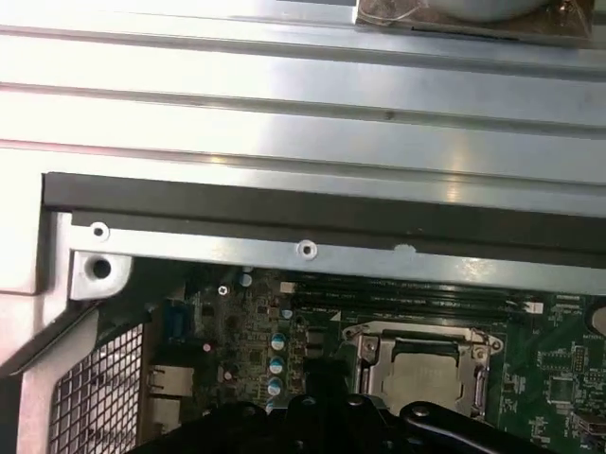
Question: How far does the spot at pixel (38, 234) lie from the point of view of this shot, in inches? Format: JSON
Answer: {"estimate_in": 3.5}

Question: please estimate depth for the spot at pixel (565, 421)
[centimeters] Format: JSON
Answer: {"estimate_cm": 24.2}

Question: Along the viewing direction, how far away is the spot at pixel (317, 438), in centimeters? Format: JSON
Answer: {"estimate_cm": 9.1}

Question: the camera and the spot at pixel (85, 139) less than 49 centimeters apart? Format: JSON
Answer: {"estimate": true}

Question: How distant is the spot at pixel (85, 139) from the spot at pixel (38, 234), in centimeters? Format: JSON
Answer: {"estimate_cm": 20.2}

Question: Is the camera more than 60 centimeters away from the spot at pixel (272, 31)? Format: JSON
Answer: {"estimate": false}

